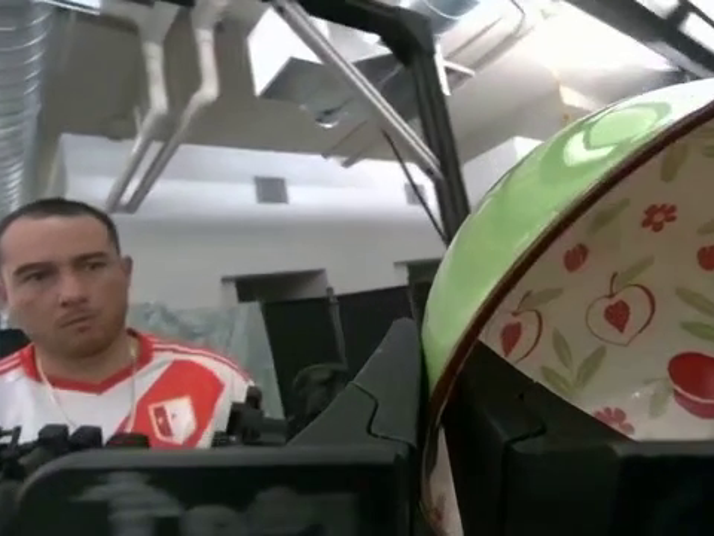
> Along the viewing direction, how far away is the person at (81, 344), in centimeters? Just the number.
73.7
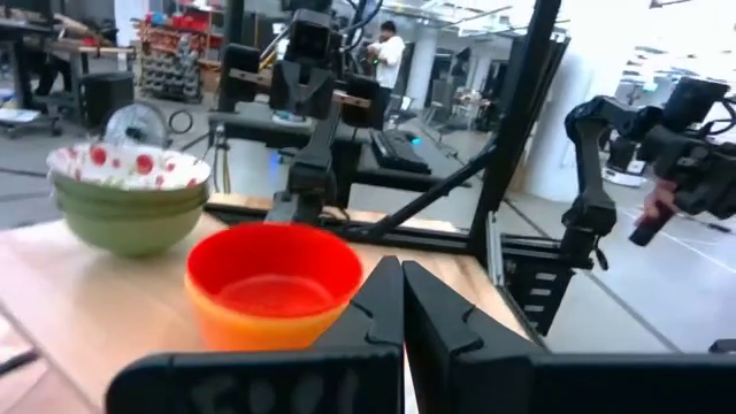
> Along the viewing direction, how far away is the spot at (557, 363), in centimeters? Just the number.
3.6
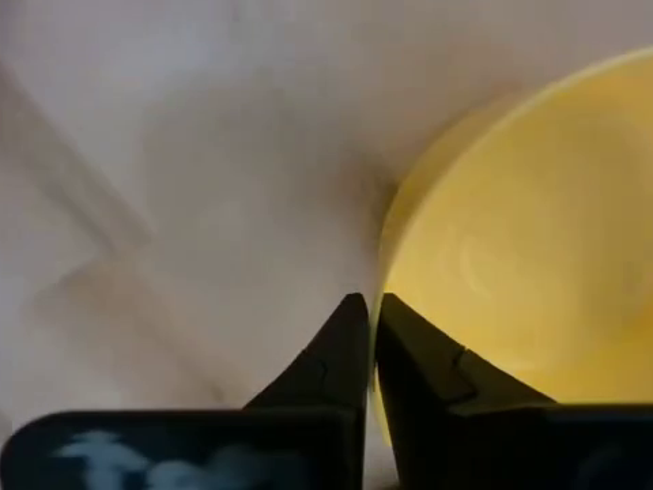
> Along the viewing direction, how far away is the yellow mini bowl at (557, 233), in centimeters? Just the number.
13.9
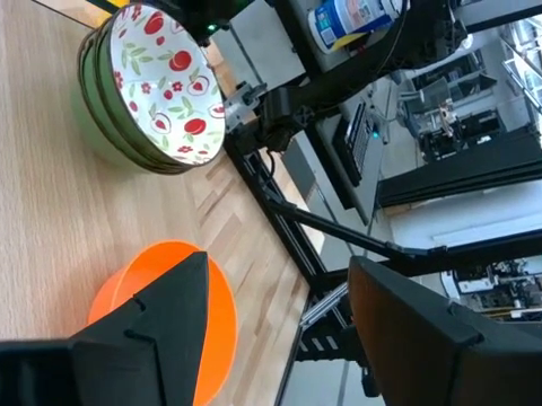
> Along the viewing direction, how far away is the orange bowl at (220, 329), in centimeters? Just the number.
30.3
